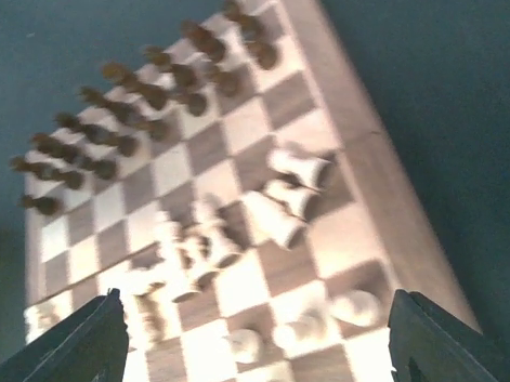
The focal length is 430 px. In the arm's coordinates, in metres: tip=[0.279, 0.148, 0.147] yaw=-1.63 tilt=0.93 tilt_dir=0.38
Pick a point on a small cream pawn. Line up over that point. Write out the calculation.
Small cream pawn: at (356, 307)
Going straight down, the gripper lands at: (383, 320)
Offset right in the picture ~ -0.006 m
Offset up in the picture ~ 0.005 m
Picture right, in the arm's axes = (cos(yaw), sin(yaw)) = (cos(-1.63), sin(-1.63)) = (-0.059, -0.998)
Picture up, in the arm's axes = (-sin(yaw), cos(yaw)) = (0.998, -0.059)
Move = offset right * picture right + offset up * picture up = -0.006 * (-0.059, -0.998) + 0.005 * (0.998, -0.059) = (0.005, 0.006) m
Target = tip + move = (0.279, 0.148) + (0.005, 0.006) = (0.284, 0.154) m
Length of the move = sqrt(0.005**2 + 0.006**2) = 0.008 m
Lined up before moving (within 0.02 m)? 0.008 < 0.02, so yes
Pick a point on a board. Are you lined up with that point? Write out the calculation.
Board: at (369, 241)
Going straight down, the gripper lands at: (383, 320)
Offset right in the picture ~ -0.004 m
Offset up in the picture ~ 0.036 m
Picture right, in the arm's axes = (cos(yaw), sin(yaw)) = (cos(-1.63), sin(-1.63)) = (-0.059, -0.998)
Picture up, in the arm's axes = (-sin(yaw), cos(yaw)) = (0.998, -0.059)
Move = offset right * picture right + offset up * picture up = -0.004 * (-0.059, -0.998) + 0.036 * (0.998, -0.059) = (0.036, 0.002) m
Target = tip + move = (0.279, 0.148) + (0.036, 0.002) = (0.315, 0.150) m
Length of the move = sqrt(0.036**2 + 0.002**2) = 0.036 m
Lined up (within 0.02 m)? 0.036 >= 0.02, so no
